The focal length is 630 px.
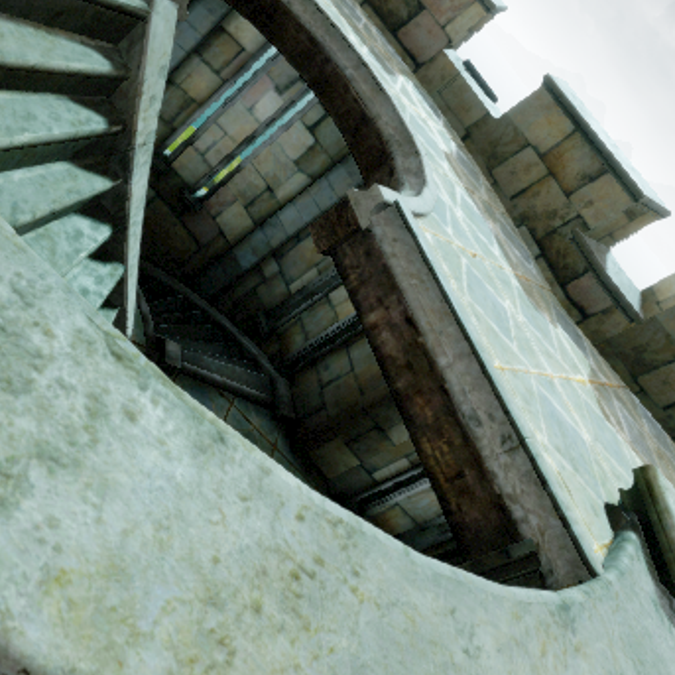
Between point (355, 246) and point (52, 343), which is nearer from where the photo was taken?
point (52, 343)

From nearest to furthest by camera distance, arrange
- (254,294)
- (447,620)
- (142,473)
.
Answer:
(142,473) < (447,620) < (254,294)

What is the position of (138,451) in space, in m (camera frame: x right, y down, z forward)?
(-0.50, 0.28, 1.59)

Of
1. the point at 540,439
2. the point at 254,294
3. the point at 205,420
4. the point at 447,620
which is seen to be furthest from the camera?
the point at 254,294

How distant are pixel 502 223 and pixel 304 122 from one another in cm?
384

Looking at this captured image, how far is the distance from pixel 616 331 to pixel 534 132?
2.82 meters

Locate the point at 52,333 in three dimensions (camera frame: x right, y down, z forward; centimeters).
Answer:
(-72, -1, 153)

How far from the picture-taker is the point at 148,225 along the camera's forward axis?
11473 mm

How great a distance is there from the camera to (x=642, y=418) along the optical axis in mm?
7951

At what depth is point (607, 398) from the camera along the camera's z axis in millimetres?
7027

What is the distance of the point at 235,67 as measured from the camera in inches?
378

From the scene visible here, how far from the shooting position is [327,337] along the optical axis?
10.1 metres

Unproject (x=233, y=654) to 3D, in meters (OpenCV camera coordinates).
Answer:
(-0.25, 0.71, 1.55)

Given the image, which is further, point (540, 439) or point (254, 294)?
point (254, 294)

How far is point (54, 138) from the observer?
10.7ft

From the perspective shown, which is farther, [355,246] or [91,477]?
[355,246]

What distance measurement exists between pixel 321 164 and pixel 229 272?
2.61 m

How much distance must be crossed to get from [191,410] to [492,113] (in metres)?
8.40

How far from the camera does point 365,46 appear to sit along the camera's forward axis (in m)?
7.49

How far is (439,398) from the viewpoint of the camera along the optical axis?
4.31 metres

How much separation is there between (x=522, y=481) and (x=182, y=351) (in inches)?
234

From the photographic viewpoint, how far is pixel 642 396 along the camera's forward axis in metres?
8.38

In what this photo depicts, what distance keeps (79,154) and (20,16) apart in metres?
0.90
